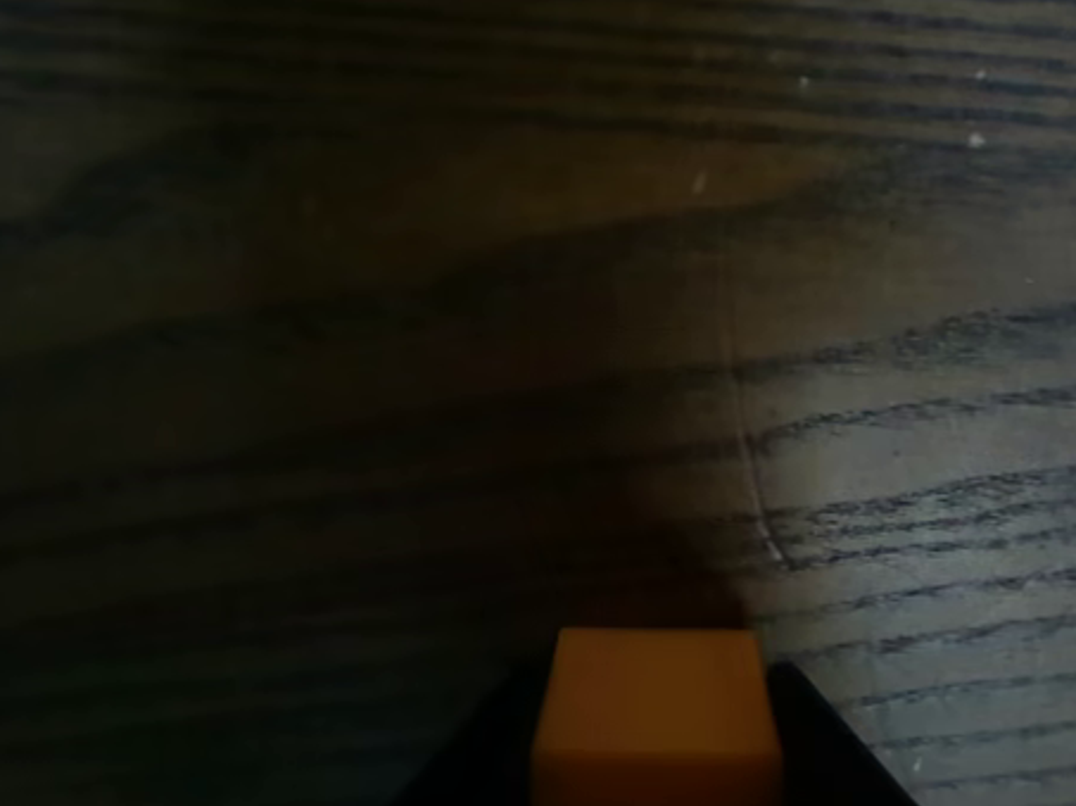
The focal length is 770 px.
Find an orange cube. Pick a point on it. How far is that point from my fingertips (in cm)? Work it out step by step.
Where the fingertips would meet: at (647, 708), depth ≈ 9.6 cm
Orange cube: at (654, 752), depth ≈ 7.8 cm
Ahead = object depth - fingertip depth = 7.8 - 9.6 = -1.8 cm
Right of the fingertips ≈ 0.1 cm
Down from the fingertips ≈ -0.2 cm
Total distance = √(ahead² + right² + down²) = √((-1.8)² + 0.1² + (-0.2)²) = 1.8 cm
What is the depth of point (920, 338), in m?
0.095
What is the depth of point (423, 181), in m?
0.088
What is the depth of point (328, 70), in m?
0.085
